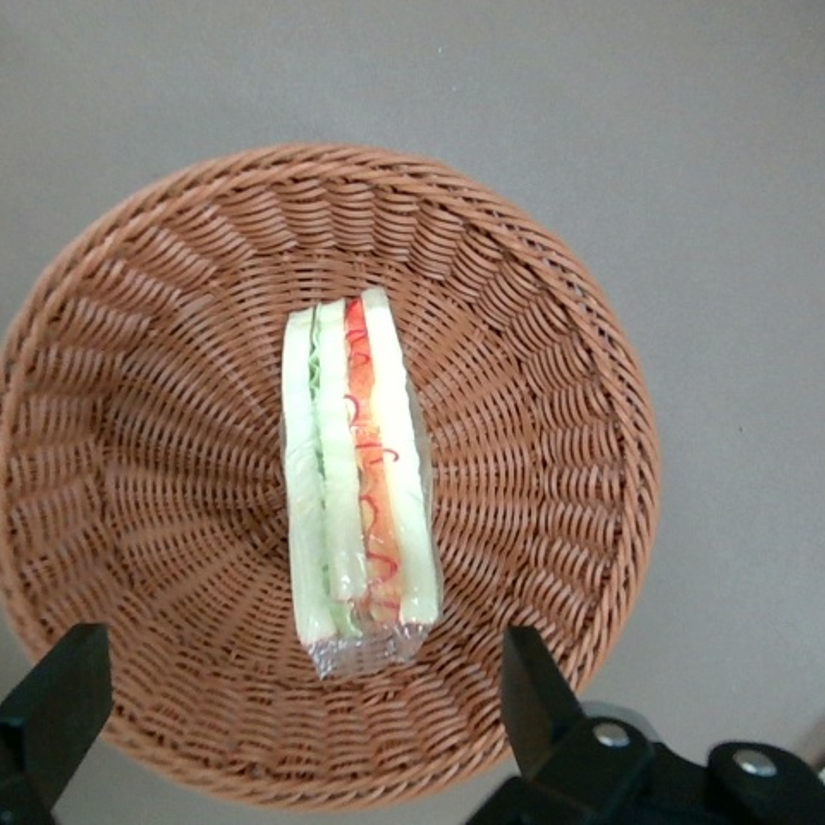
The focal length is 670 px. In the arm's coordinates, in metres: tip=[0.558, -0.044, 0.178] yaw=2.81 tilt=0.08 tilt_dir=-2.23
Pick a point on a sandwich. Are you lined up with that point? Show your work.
Sandwich: pixel (361, 487)
Spot straight below the gripper: (318, 563)
Offset right in the picture ≈ 0.015 m
Offset up in the picture ≈ 0.022 m
Picture right, in the arm's axes = (cos(yaw), sin(yaw)) = (cos(2.81), sin(2.81)) = (-0.946, 0.326)
Picture up, in the arm's axes = (-sin(yaw), cos(yaw)) = (-0.326, -0.946)
Move = offset right × picture right + offset up × picture up = 0.015 × (-0.946, 0.326) + 0.022 × (-0.326, -0.946) = (-0.021, -0.016) m
Target = tip + move = (0.558, -0.044) + (-0.021, -0.016) = (0.537, -0.060) m
Length of the move = √((-0.021)² + (-0.016)²) = 0.026 m
Lined up (within 0.02 m)? 0.026 ≥ 0.02, so no
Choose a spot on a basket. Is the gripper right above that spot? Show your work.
Basket: pixel (133, 360)
Spot straight below the gripper: (318, 563)
Offset right in the picture ≈ -0.092 m
Offset up in the picture ≈ 0.068 m
Picture right, in the arm's axes = (cos(yaw), sin(yaw)) = (cos(2.81), sin(2.81)) = (-0.946, 0.326)
Picture up, in the arm's axes = (-sin(yaw), cos(yaw)) = (-0.326, -0.946)
Move = offset right × picture right + offset up × picture up = -0.092 × (-0.946, 0.326) + 0.068 × (-0.326, -0.946) = (0.065, -0.094) m
Target = tip + move = (0.558, -0.044) + (0.065, -0.094) = (0.623, -0.138) m
Length of the move = √(0.065² + (-0.094)²) = 0.114 m
Lined up (within 0.02 m)? 0.114 ≥ 0.02, so no
